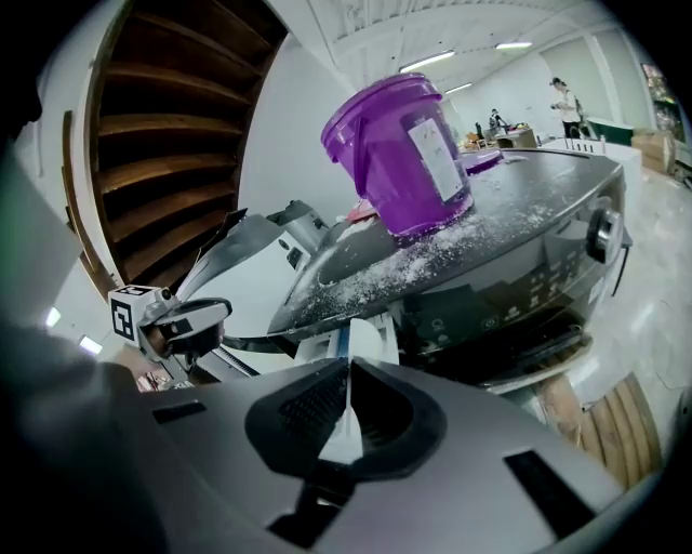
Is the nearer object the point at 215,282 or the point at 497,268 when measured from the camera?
the point at 497,268

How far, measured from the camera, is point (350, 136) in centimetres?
14.0

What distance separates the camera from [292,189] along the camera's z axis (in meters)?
1.372

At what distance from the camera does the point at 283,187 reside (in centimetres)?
135.6

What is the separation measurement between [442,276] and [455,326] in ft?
0.200

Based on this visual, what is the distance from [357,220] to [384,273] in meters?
0.326

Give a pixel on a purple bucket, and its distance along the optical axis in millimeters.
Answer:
(407, 150), 134 millimeters

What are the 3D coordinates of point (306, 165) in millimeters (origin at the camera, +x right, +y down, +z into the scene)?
(-383, -991, 1249)

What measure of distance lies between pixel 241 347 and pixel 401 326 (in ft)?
1.778

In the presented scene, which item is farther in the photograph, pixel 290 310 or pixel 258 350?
pixel 258 350

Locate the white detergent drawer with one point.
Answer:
(389, 346)

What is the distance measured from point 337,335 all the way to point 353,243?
17.8 cm

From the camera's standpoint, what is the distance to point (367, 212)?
1.317ft

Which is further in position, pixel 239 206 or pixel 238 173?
pixel 239 206

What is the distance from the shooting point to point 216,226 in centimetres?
128.8

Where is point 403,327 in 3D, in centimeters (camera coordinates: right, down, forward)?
(5.3, 4.9, 15.2)

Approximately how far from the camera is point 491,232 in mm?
121

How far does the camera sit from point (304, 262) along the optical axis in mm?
653

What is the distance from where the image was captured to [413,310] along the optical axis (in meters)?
0.139
